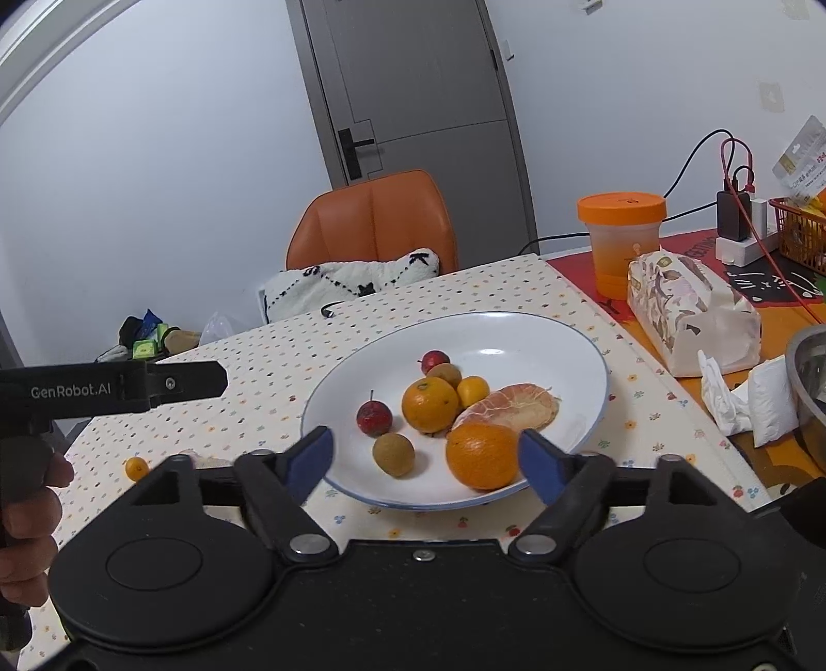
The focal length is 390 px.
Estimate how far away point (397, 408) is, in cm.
29.6
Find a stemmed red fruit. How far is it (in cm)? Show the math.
Pixel: (373, 417)
Endpoints: (358, 426), (390, 410)
Span in pixels = sqrt((390 - 358)^2 + (426 - 410)^2) = 36 px
Real span: about 2.6 cm
Distance from the camera = focal length * real span / span in pixels = 390 * 2.6 / 36 = 28.2 cm
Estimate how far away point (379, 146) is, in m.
1.53
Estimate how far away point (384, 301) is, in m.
0.54
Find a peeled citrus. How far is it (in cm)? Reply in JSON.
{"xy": [509, 408], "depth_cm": 23.8}
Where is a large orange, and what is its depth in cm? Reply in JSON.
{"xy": [483, 456], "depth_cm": 18.8}
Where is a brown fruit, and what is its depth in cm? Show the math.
Pixel: (394, 454)
Endpoints: (378, 437), (411, 471)
Span in pixels = sqrt((411 - 378)^2 + (471 - 437)^2) = 47 px
Real span: about 2.9 cm
Distance from the camera = focal length * real span / span in pixels = 390 * 2.9 / 47 = 24.1 cm
